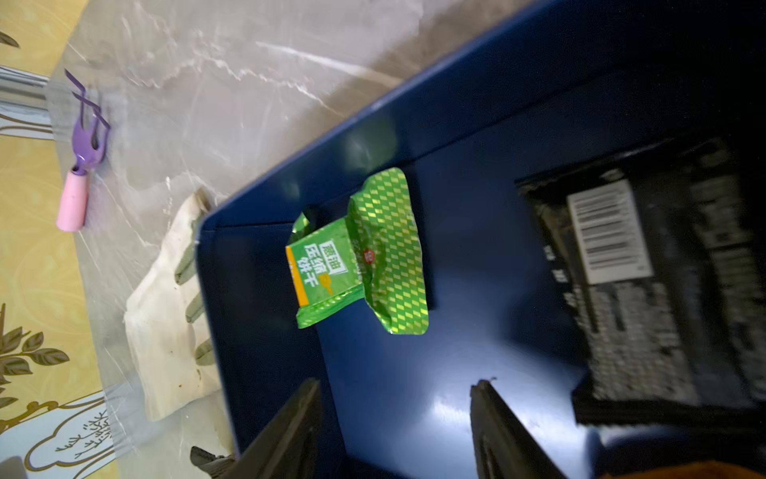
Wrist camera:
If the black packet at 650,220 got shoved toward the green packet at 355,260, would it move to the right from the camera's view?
no

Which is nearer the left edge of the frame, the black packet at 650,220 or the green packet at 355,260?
the green packet

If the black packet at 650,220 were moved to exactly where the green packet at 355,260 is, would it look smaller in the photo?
yes

